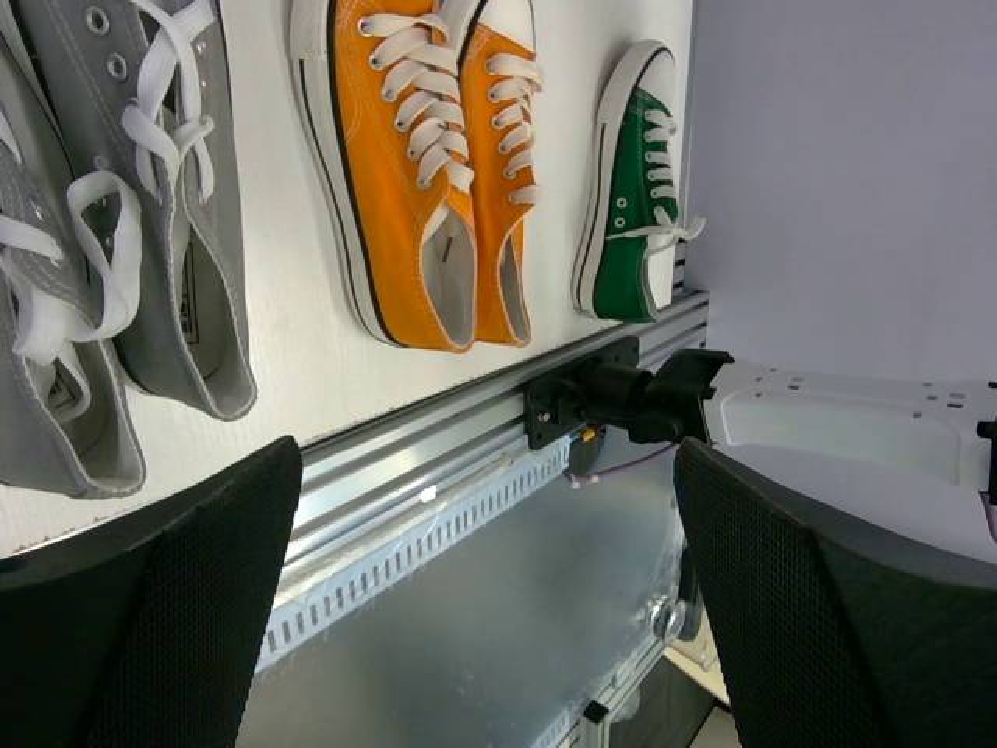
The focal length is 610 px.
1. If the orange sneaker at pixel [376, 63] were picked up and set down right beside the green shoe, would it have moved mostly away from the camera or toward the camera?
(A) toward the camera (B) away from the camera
(B)
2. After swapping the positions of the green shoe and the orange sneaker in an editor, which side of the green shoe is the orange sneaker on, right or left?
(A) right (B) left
(A)
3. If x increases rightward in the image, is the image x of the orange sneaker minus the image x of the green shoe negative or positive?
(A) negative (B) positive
(A)
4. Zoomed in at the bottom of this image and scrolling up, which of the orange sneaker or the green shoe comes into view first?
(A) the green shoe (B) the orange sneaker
(A)
